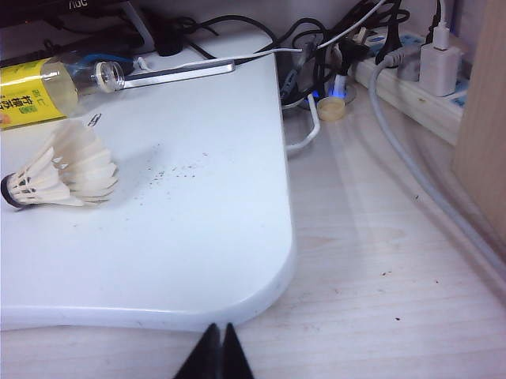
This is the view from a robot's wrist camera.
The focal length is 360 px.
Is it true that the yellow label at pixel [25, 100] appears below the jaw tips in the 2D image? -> no
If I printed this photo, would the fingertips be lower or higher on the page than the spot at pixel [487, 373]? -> higher
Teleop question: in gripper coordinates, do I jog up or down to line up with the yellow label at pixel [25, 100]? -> down
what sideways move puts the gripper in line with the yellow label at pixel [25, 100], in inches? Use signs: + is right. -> -9.4
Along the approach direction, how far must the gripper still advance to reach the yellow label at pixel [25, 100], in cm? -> 30.0
